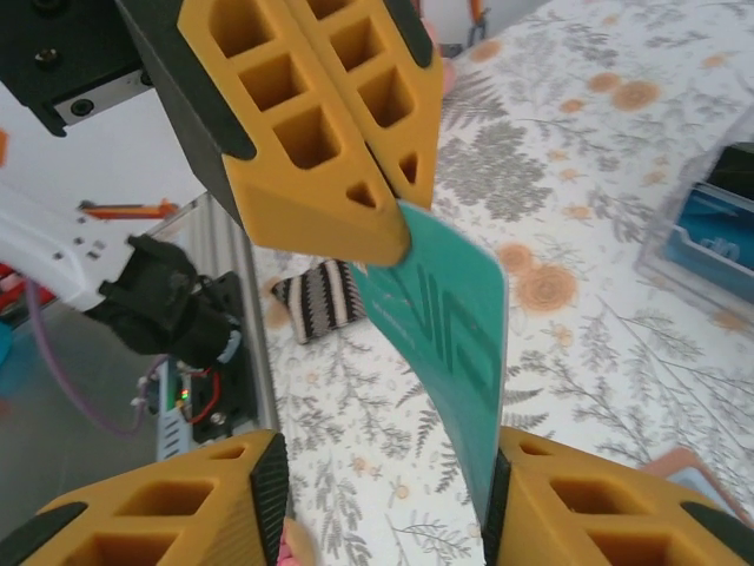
[request] My fingers vs the card near (438, 305): how far apart, left to right? (in m) Roughly is fine.
[reply] Right by 0.01 m
[request] How far do you have to raise or lower the gripper, in its own frame, to point straight at the card near (438, 305)? (in m) Roughly is fine.
[reply] Up by 0.03 m
